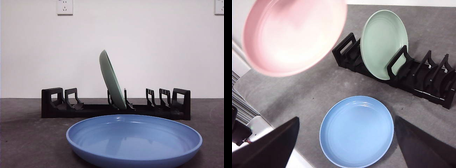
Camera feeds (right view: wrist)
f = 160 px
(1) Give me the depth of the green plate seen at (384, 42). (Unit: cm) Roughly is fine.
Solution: 48
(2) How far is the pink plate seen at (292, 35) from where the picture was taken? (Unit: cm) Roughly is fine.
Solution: 32
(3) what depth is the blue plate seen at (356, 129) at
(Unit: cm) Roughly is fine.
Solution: 43
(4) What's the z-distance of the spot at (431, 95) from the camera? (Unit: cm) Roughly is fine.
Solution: 41
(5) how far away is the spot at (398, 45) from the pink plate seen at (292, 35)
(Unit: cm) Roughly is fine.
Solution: 34
